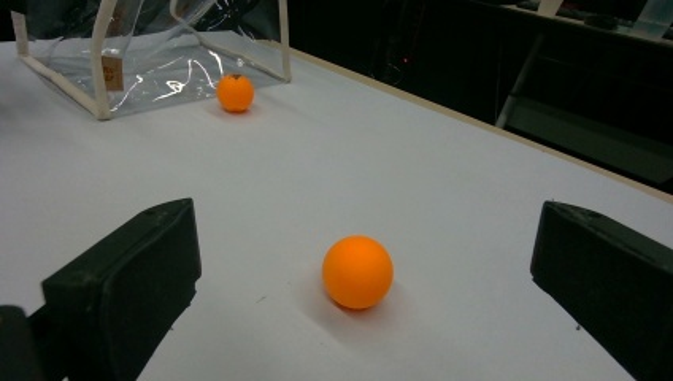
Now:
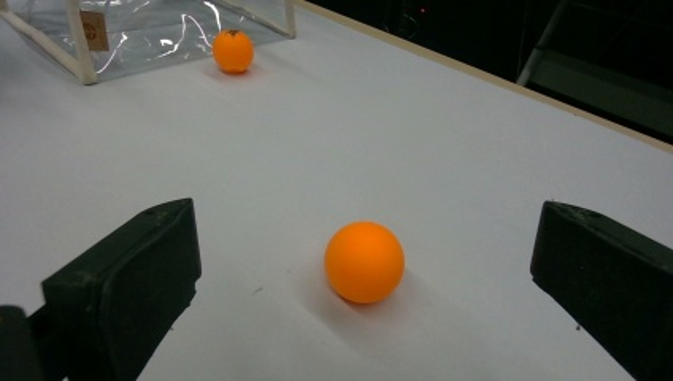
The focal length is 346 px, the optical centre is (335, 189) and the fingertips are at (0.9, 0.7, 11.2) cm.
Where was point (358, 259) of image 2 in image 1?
[352, 268]
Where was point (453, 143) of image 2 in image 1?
[436, 175]
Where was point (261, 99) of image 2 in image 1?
[260, 134]
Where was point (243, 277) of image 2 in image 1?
[245, 287]
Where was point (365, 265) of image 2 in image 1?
[359, 272]
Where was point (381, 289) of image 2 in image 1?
[373, 296]
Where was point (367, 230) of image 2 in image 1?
[361, 243]
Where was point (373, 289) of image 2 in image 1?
[366, 296]
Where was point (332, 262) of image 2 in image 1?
[329, 272]
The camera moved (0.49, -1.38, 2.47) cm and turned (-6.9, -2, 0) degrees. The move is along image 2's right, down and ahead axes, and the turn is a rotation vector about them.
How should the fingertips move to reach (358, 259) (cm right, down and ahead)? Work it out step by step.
Match in image 1: (352, 268)
Lens distortion: small
Without the rotation = (352, 268) rotated by (6.9, 2, 0) degrees = (364, 225)
Shift in y = 225 − 259 = -34 px
Pixels from centre = 225 − 189 = 36 px
Depth = (focal length × move down − pixels from centre × move ahead) ÷ shift = (346 × (-1.38) − 36 × 2.47) ÷ (-34) = (-477.48 − 88.92) ÷ (-34) = -566.4 ÷ (-34) = 16.7 cm
Right of the camera = (x − centre x) × depth ÷ focal length = (358 − 335) × 16.7 ÷ 346 = 1.1 cm
Down from the camera = (y − centre y) × depth ÷ focal length = (259 − 189) × 16.7 ÷ 346 = 3.4 cm
From the fingertips = (right, down, depth) − fingertips = (1.1, 3.4, 16.7) − (0.9, 0.7, 11.2) = (0.2, 2.7, 5.5) cm
Between the fingers? no
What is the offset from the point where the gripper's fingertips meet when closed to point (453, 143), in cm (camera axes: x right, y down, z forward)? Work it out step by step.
Match in image 1: (436, 175)
Lens distortion: small
Without the rotation = (436, 175) rotated by (6.9, 2, 0) degrees = (451, 132)
Shift in y = 132 − 143 = -11 px
Pixels from centre = 132 − 189 = -57 px
Depth = (focal length × move down − pixels from centre × move ahead) ÷ shift = (346 × (-1.38) − (-57) × 2.47) ÷ (-11) = (-477.48 − (-140.79)) ÷ (-11) = -336.69 ÷ (-11) = 30.6 cm
Right of the camera = (x − centre x) × depth ÷ focal length = (453 − 335) × 30.6 ÷ 346 = 10.4 cm
Down from the camera = (y − centre y) × depth ÷ focal length = (143 − 189) × 30.6 ÷ 346 = -4.1 cm
From the fingertips = (right, down, depth) − fingertips = (10.4, -4.1, 30.6) − (0.9, 0.7, 11.2) = (9.5, -4.8, 19.4) cm
Between the fingers? no
